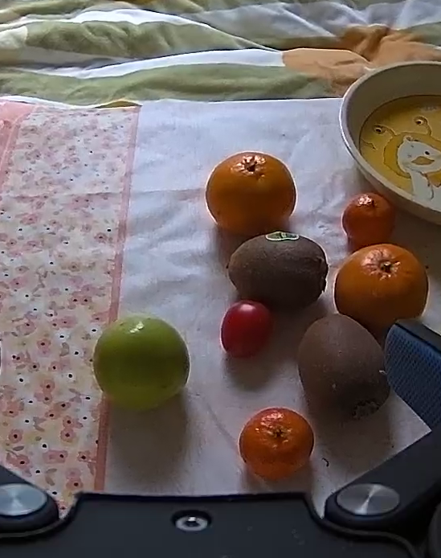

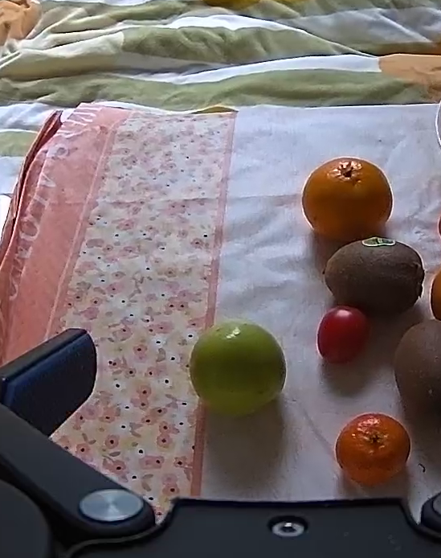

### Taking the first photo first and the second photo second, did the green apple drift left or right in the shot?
Right

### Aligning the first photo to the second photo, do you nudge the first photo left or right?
Right

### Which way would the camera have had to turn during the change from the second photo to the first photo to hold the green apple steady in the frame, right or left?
Left

